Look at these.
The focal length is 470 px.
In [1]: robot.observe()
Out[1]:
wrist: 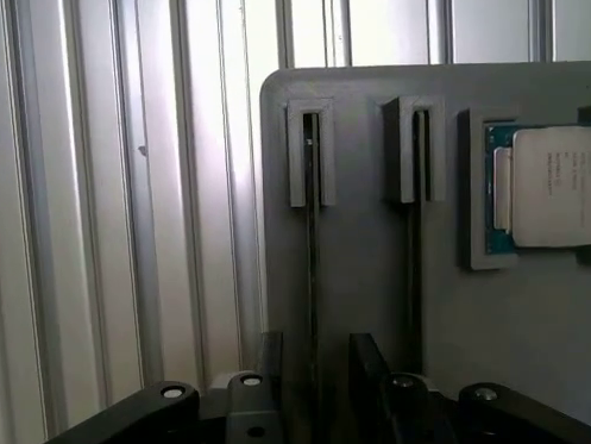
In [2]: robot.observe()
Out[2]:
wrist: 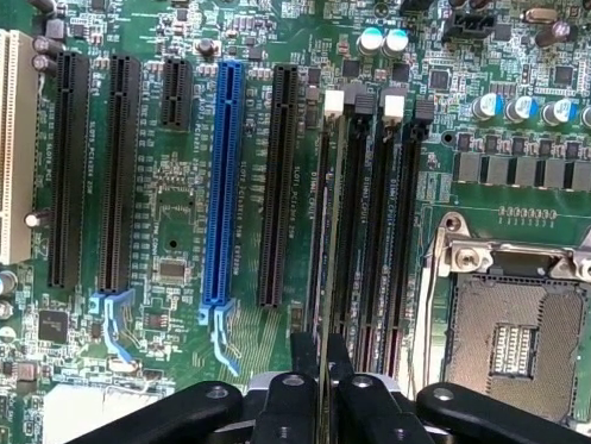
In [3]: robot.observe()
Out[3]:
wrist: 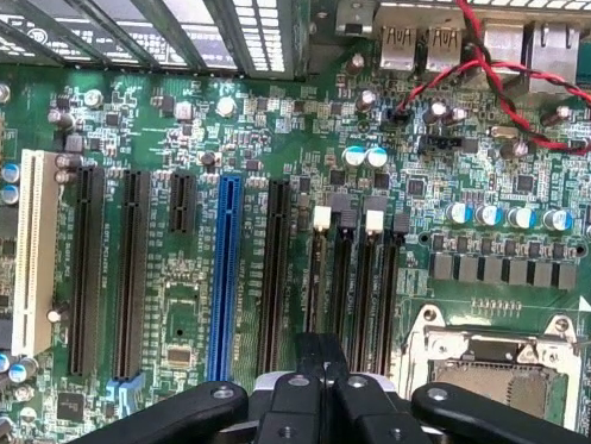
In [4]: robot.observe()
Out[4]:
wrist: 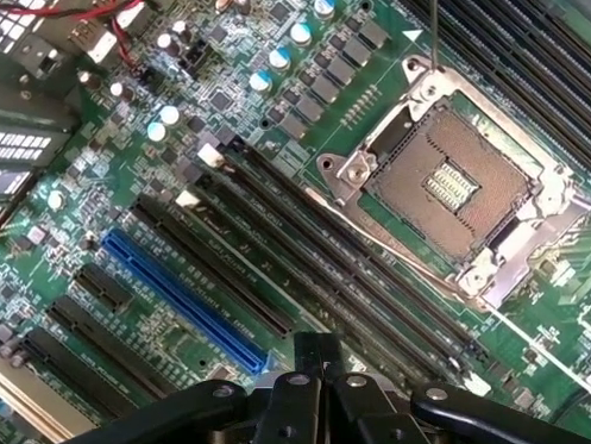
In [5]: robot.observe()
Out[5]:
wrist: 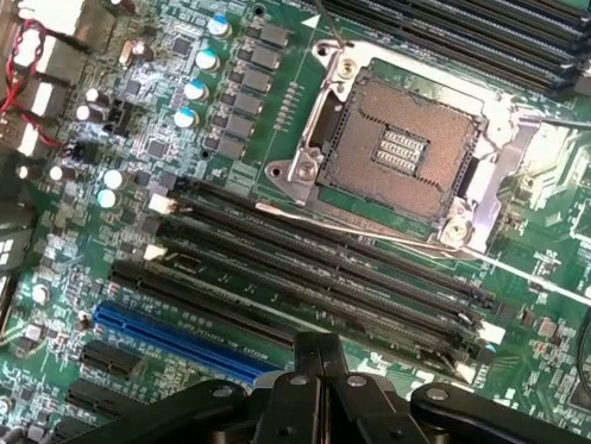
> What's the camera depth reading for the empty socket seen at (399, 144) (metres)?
Approximately 0.206 metres.
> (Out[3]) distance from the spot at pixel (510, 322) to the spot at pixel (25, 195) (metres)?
My estimate is 0.211 metres.
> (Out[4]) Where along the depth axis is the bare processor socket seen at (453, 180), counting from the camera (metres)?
Looks like 0.208 metres.
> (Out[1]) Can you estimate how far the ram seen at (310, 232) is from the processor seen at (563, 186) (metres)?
I get 0.090 metres.
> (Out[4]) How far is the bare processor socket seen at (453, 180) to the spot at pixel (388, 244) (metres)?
Roughly 0.040 metres.
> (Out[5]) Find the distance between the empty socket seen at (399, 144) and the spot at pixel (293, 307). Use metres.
Around 0.086 metres, point to point.
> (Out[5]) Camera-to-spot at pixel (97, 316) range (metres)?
Its depth is about 0.206 metres.
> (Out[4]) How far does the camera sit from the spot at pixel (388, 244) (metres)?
It's 0.209 metres away.
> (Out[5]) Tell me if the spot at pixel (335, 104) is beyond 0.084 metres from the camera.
Yes.
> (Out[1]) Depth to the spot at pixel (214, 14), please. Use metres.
Around 0.178 metres.
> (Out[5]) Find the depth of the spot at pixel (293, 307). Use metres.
Roughly 0.212 metres.
